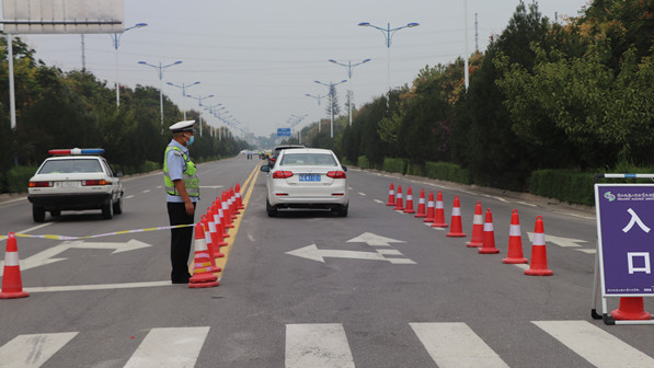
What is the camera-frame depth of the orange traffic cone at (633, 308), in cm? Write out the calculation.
Edge pixels: (610, 314), (650, 314)
Real size across the line of sight ≈ 36.6 cm
Size in the image = 650 − 610 = 40 px
Focal length ≈ 830 px
Depth = focal length × real size / size in the image = 830 × 36.6 / 40 = 759.5 cm
